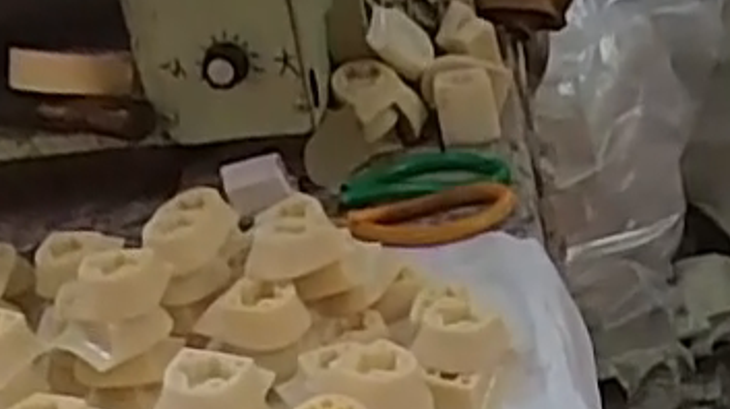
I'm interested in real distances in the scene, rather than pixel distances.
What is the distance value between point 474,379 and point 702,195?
0.891 m

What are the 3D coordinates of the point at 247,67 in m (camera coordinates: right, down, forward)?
(-0.069, -0.081, 0.690)

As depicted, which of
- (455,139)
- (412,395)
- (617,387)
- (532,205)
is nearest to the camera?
(412,395)

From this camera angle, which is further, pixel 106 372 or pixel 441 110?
pixel 441 110

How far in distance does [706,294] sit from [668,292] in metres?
0.057

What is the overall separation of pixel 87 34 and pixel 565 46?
0.534 meters

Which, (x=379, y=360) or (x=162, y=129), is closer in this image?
(x=379, y=360)

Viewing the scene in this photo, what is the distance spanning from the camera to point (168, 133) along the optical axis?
71.5cm

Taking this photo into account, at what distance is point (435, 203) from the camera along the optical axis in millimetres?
683

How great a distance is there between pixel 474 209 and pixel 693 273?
0.684 metres

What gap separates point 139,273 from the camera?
20.14 inches

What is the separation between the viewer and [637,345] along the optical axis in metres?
1.162

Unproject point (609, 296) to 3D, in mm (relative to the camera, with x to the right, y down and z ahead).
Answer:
(249, 94, 1182)

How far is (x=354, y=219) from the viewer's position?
0.667 metres

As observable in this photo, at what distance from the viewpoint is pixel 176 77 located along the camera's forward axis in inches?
27.53

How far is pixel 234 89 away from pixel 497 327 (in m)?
0.247

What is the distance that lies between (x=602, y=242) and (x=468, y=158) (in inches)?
19.30

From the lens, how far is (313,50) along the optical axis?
2.370 feet

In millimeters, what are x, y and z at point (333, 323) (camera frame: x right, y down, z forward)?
(-15, 57, 561)

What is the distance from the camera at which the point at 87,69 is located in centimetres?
72.1

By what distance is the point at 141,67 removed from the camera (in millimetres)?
714

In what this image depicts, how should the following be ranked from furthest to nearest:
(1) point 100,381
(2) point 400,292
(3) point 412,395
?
(2) point 400,292
(1) point 100,381
(3) point 412,395

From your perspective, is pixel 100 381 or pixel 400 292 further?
pixel 400 292
